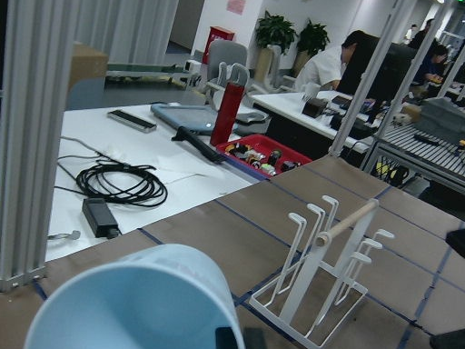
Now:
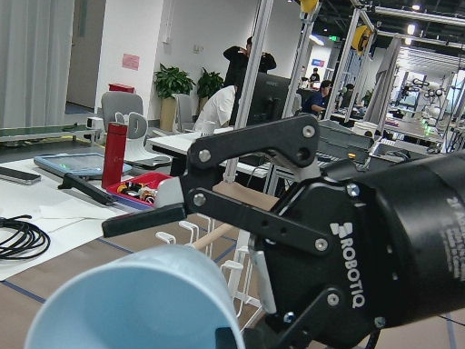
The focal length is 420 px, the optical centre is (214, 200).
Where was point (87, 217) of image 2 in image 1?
[198, 173]
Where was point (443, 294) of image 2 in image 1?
moved
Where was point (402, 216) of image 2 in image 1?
out of view
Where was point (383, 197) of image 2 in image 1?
out of view
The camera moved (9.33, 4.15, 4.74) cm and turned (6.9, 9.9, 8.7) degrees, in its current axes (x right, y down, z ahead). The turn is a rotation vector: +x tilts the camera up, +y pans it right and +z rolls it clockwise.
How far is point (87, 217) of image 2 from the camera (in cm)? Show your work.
Match in image 1: (198, 173)
Lens distortion: small
Without the rotation = (198, 173) rotated by (-6.9, -9.9, -8.7) degrees = (124, 232)
Shift in x = 124 - 87 = 37 px
Pixels from centre = 124 - 214 = -90 px
Depth = (focal length * move right - pixels from centre * move ahead) / shift = (420 * 9.33 - (-90) * 4.74) / 37 = (3918.6 - (-426.6)) / 37 = 4345.2 / 37 = 117.4 cm
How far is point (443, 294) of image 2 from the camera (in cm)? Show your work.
Match in image 1: it moved, so can't triangulate
Depth by eye ~ 17.5 cm
